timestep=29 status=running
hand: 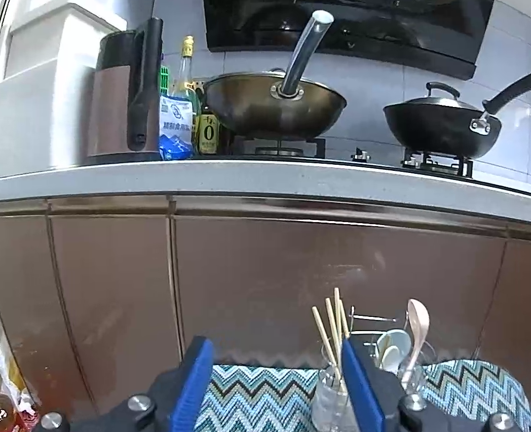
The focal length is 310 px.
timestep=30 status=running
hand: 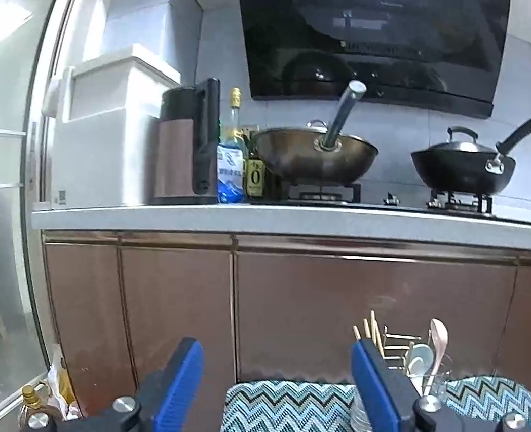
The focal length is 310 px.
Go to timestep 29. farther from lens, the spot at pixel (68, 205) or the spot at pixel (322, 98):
spot at pixel (322, 98)
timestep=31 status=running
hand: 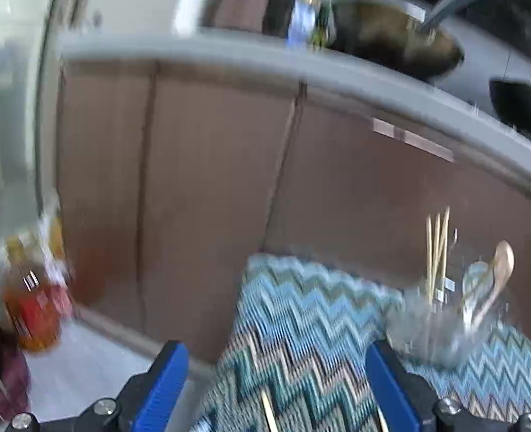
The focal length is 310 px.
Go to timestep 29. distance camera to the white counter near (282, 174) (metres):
0.43
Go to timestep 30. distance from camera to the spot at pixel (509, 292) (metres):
0.47
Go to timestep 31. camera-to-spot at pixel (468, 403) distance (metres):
0.30
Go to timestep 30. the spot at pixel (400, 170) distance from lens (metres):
1.04
